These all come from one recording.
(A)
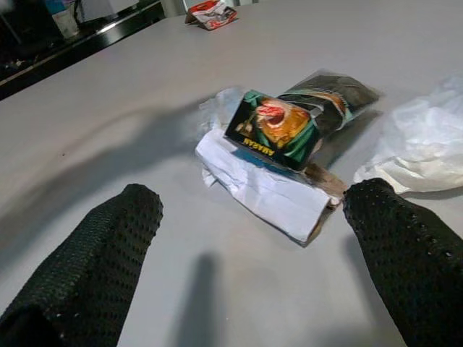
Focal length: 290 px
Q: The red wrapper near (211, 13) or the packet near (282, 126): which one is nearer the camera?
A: That would be the packet.
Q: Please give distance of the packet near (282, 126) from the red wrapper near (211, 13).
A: Just about 49.3 cm.
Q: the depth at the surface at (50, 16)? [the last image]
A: 92.1 cm from the camera.
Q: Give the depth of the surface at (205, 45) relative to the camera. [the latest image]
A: It's roughly 46.3 cm from the lens.
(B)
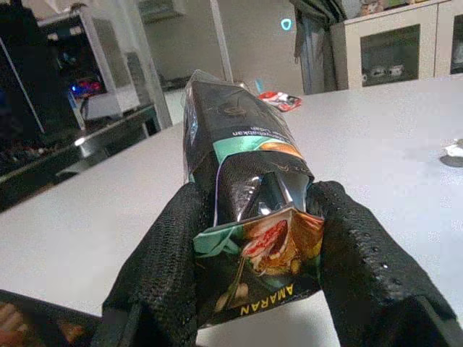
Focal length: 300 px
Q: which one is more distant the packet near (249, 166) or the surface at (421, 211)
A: The farther one is the surface at (421, 211).
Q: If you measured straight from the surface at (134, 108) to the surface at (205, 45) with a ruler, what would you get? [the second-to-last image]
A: Best guess: 19.8 cm.
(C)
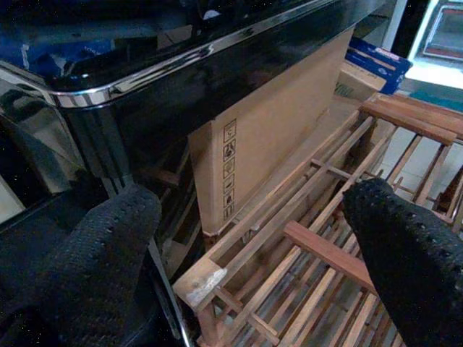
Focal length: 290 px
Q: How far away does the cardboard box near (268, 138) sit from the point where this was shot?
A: 41.3 cm, roughly.
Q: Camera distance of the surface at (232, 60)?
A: About 25.6 cm.
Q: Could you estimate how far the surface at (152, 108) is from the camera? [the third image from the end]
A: It's 31.5 cm away.
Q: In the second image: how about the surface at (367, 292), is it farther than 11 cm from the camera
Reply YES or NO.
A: NO.
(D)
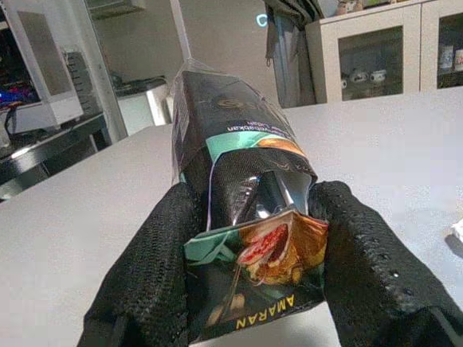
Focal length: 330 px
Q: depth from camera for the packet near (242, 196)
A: 8.2 cm from the camera.
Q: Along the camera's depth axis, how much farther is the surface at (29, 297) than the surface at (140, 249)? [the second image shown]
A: That's about 14.9 cm.
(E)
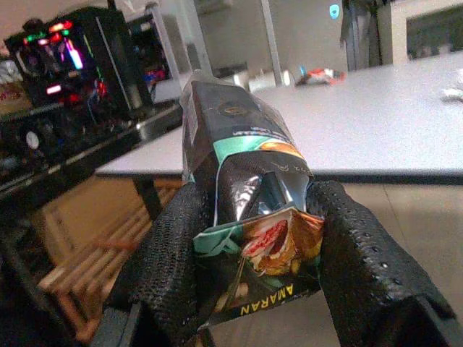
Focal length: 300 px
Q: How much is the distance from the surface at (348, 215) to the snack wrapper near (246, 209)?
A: About 2.5 cm.
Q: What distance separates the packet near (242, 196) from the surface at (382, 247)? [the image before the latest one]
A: Roughly 3.3 cm.
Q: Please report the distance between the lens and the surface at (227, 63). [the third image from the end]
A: Roughly 25.3 cm.
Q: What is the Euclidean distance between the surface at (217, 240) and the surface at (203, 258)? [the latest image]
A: approx 0.6 cm
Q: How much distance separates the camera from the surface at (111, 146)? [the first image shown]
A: Close to 27.2 cm.
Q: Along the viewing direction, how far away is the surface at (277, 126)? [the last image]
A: 11.0 cm, roughly.
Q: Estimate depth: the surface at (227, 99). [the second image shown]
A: About 12.3 cm.
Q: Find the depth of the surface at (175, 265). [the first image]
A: Around 14.8 cm.
